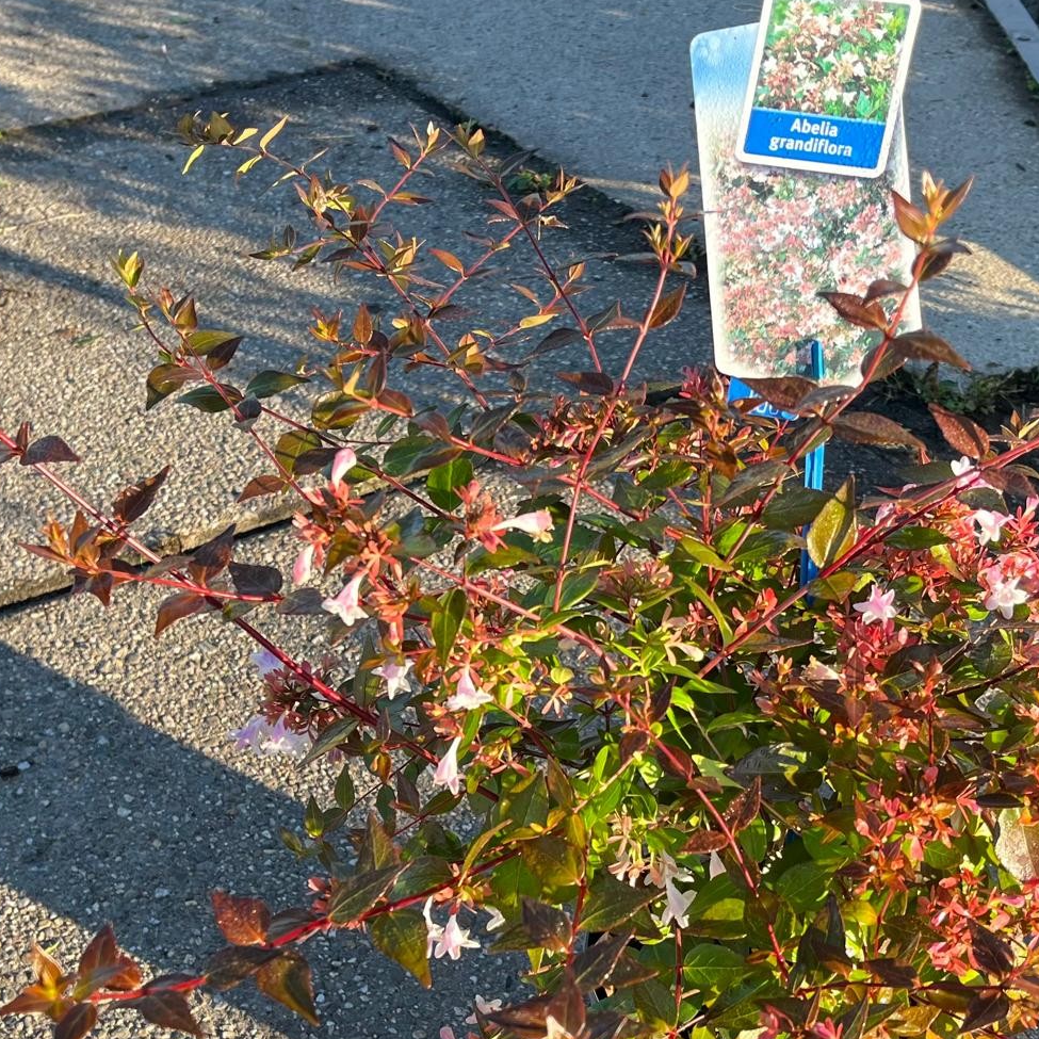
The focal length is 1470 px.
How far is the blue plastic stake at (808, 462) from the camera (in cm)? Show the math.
Edge pixels: (811, 341), (809, 582)
Physical size ≈ 32.4 cm
Size in pixels = √((811 − 809)² + (582 − 341)²) = 241 px
Distance = focal length × physical size ÷ size in pixels = 1470 × 32.4 ÷ 241 = 197.6 cm
